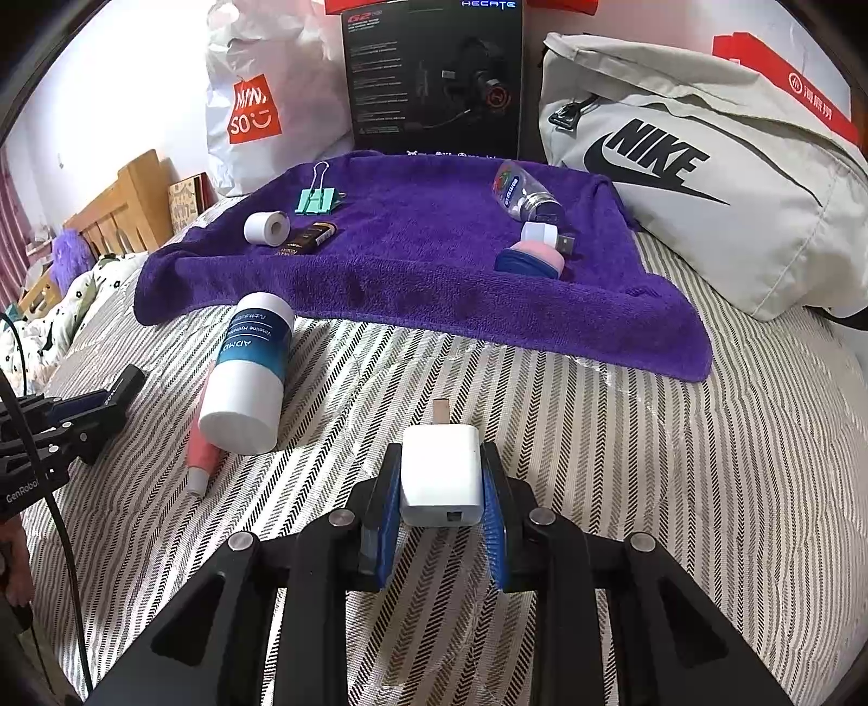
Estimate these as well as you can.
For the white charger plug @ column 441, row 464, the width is 1.0 inches.
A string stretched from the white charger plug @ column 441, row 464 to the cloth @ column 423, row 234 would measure 7.2 inches.
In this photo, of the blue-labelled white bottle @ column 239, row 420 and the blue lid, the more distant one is the blue lid.
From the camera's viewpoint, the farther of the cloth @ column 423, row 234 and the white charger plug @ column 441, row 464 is the cloth.
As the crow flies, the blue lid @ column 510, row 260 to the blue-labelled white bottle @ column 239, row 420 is 6.0 inches.
